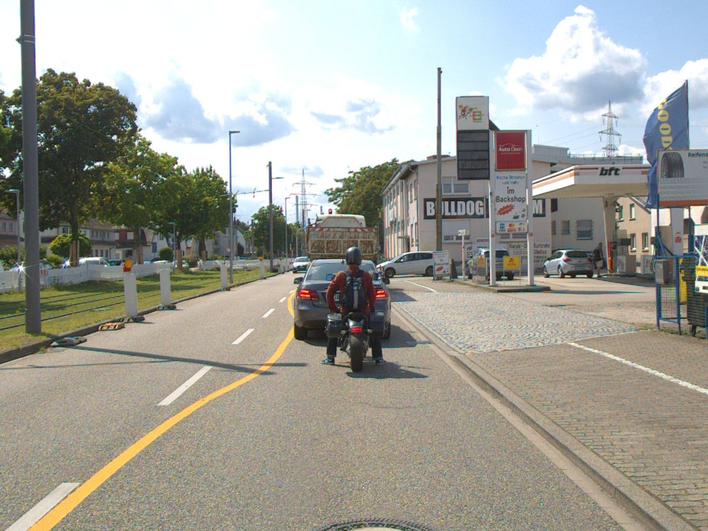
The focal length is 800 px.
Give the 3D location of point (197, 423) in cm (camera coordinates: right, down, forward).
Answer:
(-148, 142, 756)

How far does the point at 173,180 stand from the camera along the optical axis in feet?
213

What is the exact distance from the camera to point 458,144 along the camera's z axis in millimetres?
31998

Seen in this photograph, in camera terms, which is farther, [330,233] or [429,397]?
[330,233]

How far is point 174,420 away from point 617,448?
4.05 m

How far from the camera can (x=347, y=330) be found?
35.9 feet

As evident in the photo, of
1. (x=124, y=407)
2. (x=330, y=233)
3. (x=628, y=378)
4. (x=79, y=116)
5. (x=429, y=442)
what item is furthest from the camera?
(x=79, y=116)

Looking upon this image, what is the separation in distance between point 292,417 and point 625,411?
3.21 meters

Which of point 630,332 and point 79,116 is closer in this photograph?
point 630,332

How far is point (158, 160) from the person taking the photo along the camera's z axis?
6389cm

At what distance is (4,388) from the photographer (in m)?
10.4

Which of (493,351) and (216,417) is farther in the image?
(493,351)

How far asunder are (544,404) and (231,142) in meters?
42.0

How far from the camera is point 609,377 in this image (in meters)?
9.59

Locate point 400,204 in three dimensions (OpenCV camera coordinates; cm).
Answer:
(412, -512, 7028)

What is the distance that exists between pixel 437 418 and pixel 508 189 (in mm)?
25331

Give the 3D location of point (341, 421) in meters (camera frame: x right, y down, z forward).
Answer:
(-0.12, 1.42, 7.63)

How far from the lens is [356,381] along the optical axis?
397 inches

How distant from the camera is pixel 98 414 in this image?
8228mm

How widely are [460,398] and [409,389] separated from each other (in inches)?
36.1

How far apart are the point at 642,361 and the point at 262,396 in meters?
5.27

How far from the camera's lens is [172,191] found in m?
64.0

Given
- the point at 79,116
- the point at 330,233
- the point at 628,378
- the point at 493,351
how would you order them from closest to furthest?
the point at 628,378, the point at 493,351, the point at 330,233, the point at 79,116
